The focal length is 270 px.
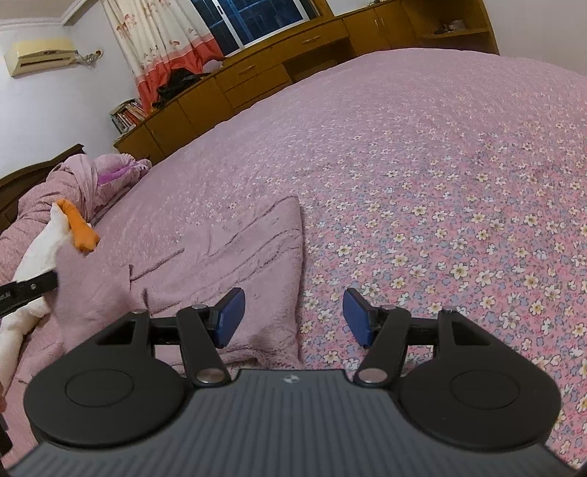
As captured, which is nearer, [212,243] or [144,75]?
[212,243]

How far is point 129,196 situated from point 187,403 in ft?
4.30

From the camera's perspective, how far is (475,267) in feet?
0.49

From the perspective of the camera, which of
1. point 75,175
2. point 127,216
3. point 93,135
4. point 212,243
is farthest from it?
point 93,135

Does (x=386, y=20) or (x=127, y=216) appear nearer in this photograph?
(x=127, y=216)

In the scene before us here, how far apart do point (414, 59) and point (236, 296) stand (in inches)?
33.09

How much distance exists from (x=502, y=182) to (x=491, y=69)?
0.40 metres

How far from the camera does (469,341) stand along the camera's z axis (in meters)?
0.07

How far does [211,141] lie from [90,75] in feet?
7.90

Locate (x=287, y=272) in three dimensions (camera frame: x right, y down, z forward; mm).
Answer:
(-5, 34, 222)

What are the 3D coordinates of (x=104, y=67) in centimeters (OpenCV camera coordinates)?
(-202.7, -173.8, 201.5)

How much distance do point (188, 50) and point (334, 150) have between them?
2.49 meters

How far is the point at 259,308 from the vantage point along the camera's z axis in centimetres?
20.0

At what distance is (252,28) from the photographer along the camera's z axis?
2150mm

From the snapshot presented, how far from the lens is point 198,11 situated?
1948 mm

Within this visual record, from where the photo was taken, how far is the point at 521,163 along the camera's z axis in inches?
7.35

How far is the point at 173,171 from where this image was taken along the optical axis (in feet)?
2.97

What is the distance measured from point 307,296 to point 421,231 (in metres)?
0.10

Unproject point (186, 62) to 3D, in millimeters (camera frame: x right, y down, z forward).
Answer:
(-993, -1558, 2071)

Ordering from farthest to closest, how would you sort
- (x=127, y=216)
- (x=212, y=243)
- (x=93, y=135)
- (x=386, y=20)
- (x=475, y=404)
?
(x=93, y=135) > (x=386, y=20) > (x=127, y=216) > (x=212, y=243) > (x=475, y=404)

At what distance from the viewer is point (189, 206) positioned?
0.51 meters

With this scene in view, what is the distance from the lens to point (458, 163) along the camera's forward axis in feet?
0.76
